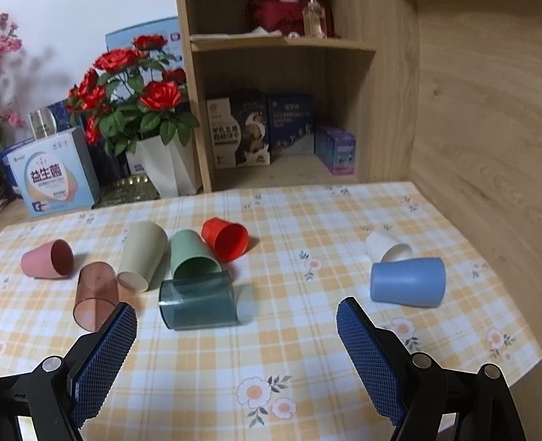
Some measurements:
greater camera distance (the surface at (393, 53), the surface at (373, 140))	The surface at (373, 140)
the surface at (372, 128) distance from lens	25.4 in
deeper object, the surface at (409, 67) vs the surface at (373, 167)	The surface at (373, 167)
